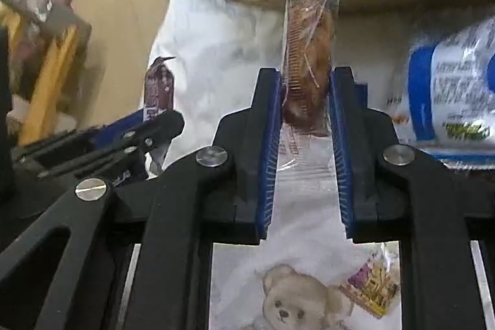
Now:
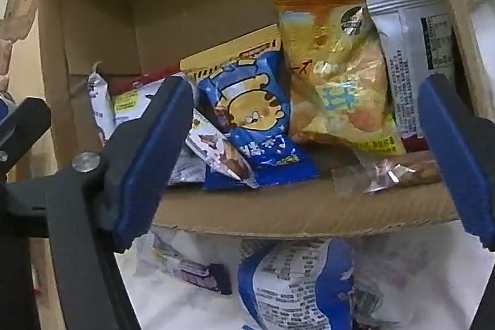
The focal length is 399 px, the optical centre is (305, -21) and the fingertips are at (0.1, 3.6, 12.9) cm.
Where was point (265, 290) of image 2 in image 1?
[447, 62]
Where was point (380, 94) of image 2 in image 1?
out of view
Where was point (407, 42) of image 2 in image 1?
out of view
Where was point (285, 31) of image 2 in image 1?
out of view
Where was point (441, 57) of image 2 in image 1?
out of view
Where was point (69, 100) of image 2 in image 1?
out of view
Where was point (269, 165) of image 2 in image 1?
out of view
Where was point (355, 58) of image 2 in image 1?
out of view
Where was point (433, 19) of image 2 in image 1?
out of view
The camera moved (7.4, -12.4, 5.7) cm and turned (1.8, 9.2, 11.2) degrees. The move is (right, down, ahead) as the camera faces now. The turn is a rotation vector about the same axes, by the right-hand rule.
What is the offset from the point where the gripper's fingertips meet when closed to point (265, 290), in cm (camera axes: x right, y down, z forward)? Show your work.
Same point in image 1: (447, 62)
Lens distortion: too large to triangulate
Estimated depth ~ 16.3 cm
Right of the camera ~ -2.1 cm
Down from the camera ~ 16.4 cm
From the fingertips = (right, down, depth) - fingertips = (-2.1, 16.4, 16.3) - (0.1, 3.6, 12.9) = (-2.2, 12.8, 3.4) cm
Between the fingers? no
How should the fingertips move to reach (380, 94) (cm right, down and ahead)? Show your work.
Same point in image 1: out of view, so can't triangulate
Estimated depth ~ 19.5 cm
Right of the camera ~ 3.8 cm
Down from the camera ~ 5.9 cm
From the fingertips = (right, down, depth) - fingertips = (3.8, 5.9, 19.5) - (0.1, 3.6, 12.9) = (3.7, 2.3, 6.6) cm
Between the fingers? no
